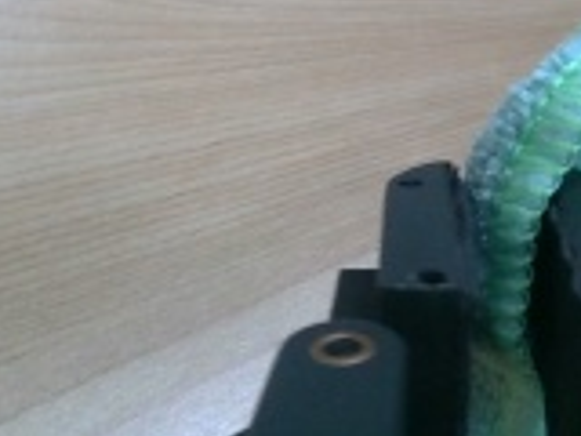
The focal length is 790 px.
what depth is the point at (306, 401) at 0.069 meters
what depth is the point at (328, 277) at 0.188 meters
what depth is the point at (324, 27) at 0.250 meters
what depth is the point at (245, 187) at 0.200 meters
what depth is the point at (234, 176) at 0.202 meters
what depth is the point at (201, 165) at 0.201 meters
